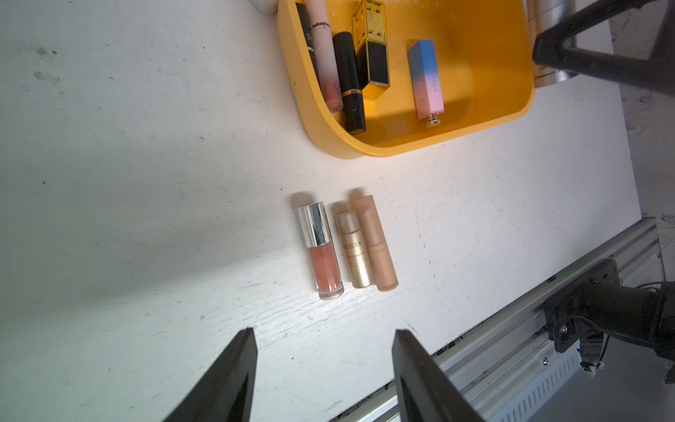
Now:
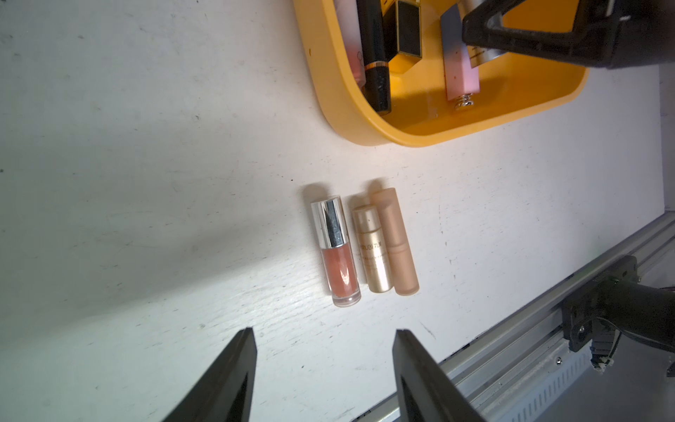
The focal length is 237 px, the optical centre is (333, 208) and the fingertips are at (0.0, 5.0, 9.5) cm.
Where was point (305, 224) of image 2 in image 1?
[294, 227]
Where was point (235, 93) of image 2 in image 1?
[233, 118]
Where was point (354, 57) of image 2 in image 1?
[331, 86]
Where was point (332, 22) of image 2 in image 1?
[306, 62]
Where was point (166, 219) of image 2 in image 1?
[173, 222]
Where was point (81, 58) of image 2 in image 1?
[110, 94]
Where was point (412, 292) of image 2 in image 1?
[391, 288]
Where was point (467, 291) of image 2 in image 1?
[447, 291]
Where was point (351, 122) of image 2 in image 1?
[330, 140]
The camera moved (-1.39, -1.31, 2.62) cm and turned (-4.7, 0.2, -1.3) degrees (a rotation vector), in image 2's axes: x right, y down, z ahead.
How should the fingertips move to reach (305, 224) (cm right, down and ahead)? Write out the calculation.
In image 1: (294, 227)
Lens distortion: small
Without the rotation = (294, 227) rotated by (4.7, -0.2, 1.3) degrees = (293, 207)
Shift in y = 207 − 224 = -17 px
Pixels from centre = 207 − 208 = -1 px
Depth = (focal length × move down − pixels from centre × move ahead) / shift = (237 × (-1.31) − (-1) × 2.62) / (-17) = (-310.47 − (-2.62)) / (-17) = -307.85 / (-17) = 18.1 cm
Right of the camera = (x − centre x) × depth / focal length = (305 − 333) × 18.1 / 237 = -2.1 cm
Down from the camera = (y − centre y) × depth / focal length = (224 − 208) × 18.1 / 237 = 1.2 cm
From the fingertips = (right, down, depth) − fingertips = (-2.1, 1.2, 18.1) − (0.0, 5.0, 9.5) = (-2.1, -3.8, 8.6) cm
Is that point where the fingertips would close? no
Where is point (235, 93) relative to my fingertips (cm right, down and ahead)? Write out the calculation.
In image 1: (233, 118)
Lens distortion: small
Without the rotation = (233, 118) rotated by (4.7, -0.2, 1.3) degrees = (231, 92)
Shift in x = 231 − 235 = -4 px, too small to triangulate
Depth by eye ≈ 15.5 cm
Right of the camera ≈ -6.4 cm
Down from the camera ≈ -7.0 cm
From the fingertips = (right, down, depth) − fingertips = (-6.4, -7.0, 15.5) − (0.0, 5.0, 9.5) = (-6.4, -12.0, 6.0) cm
Is that point where the fingertips would close? no
